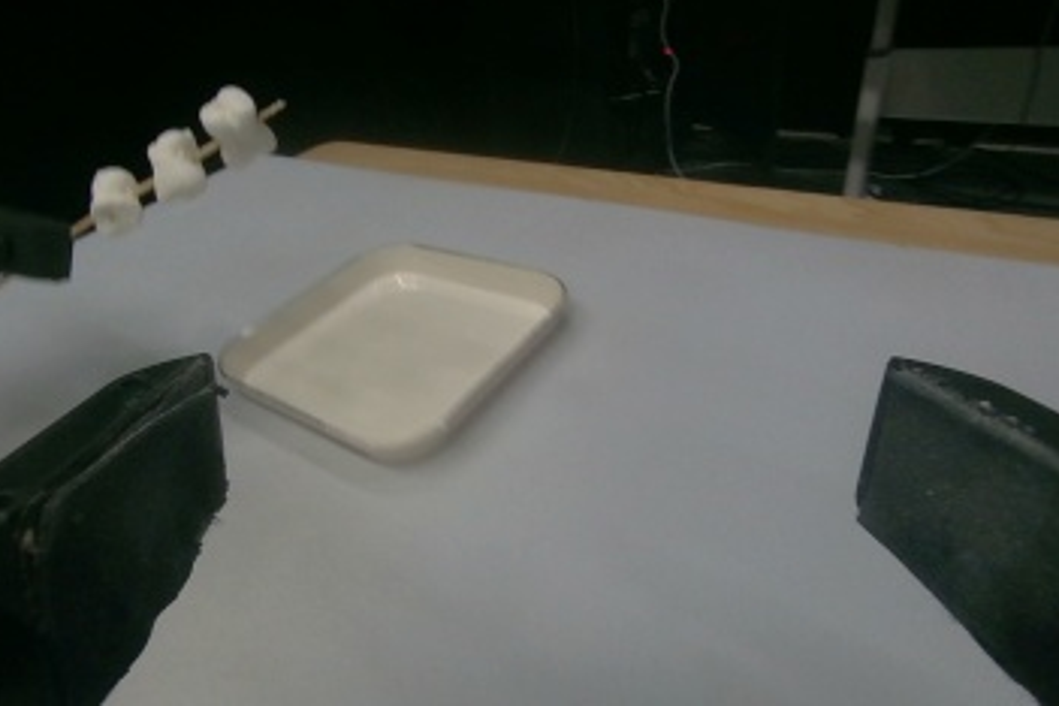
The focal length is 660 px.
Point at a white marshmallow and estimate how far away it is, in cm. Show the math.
Location: (116, 200)
Edge pixels: (116, 167), (116, 233)
Size in the image = 233 - 167 = 66 px
Physical size ≈ 2.7 cm
Distance from the camera = focal length * physical size / size in the image = 660 * 2.7 / 66 = 27.0 cm
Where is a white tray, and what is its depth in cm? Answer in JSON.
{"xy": [390, 348], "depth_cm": 35.9}
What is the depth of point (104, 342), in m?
0.420
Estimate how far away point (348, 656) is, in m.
0.220
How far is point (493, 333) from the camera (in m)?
0.355
